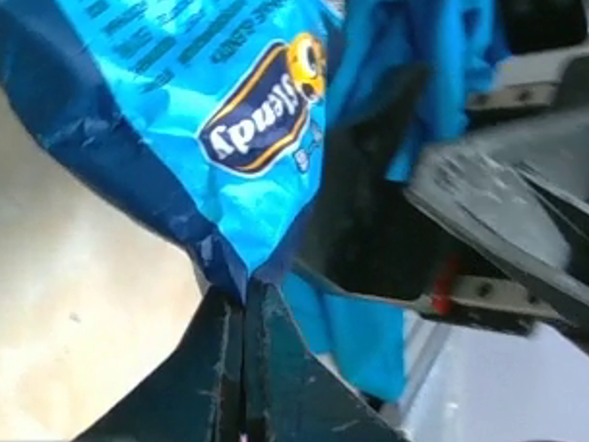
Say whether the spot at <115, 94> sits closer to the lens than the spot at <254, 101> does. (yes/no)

yes

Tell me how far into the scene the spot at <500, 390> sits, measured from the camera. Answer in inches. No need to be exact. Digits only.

29

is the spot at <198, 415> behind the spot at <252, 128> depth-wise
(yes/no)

no

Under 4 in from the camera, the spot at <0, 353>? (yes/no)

no

